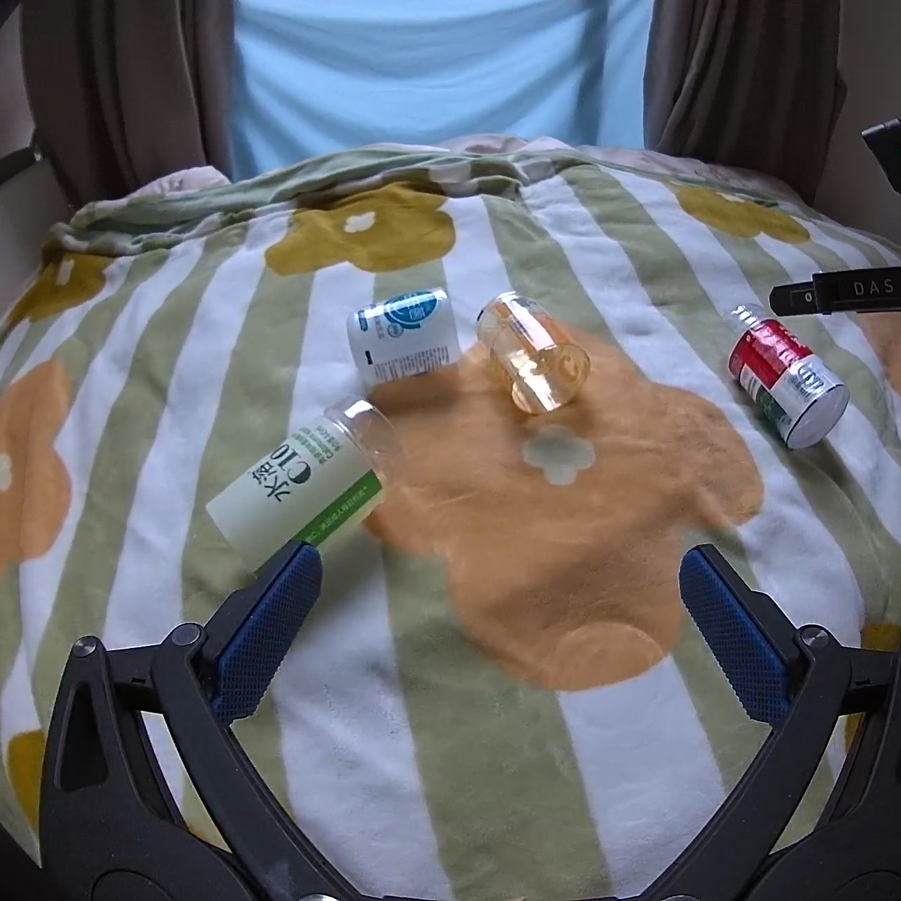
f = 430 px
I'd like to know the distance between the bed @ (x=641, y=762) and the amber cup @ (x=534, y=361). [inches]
As the crow flies, the bed @ (x=641, y=762) to the amber cup @ (x=534, y=361) is 10.3 inches.

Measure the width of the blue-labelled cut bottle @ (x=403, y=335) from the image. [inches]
The span of the blue-labelled cut bottle @ (x=403, y=335) from edge to edge is 3.0 inches.

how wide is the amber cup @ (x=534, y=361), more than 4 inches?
no

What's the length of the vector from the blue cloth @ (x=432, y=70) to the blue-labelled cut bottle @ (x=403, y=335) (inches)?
The segment joining the blue cloth @ (x=432, y=70) and the blue-labelled cut bottle @ (x=403, y=335) has a length of 36.8 inches.

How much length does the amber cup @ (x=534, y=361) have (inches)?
End to end, the amber cup @ (x=534, y=361) spans about 3.7 inches.

